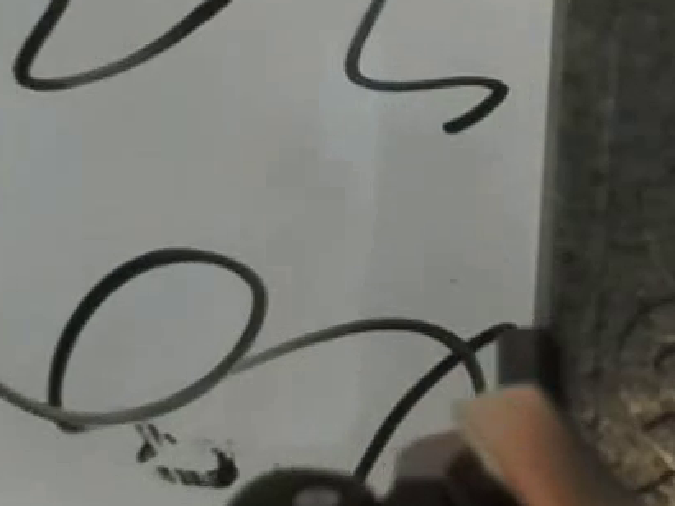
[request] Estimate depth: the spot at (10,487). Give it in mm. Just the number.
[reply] 259
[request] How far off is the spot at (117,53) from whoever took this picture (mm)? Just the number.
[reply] 277
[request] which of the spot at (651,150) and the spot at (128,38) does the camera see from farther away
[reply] spot at (128,38)
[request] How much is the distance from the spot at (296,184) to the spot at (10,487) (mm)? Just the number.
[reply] 86
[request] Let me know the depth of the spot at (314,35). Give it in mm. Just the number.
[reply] 281
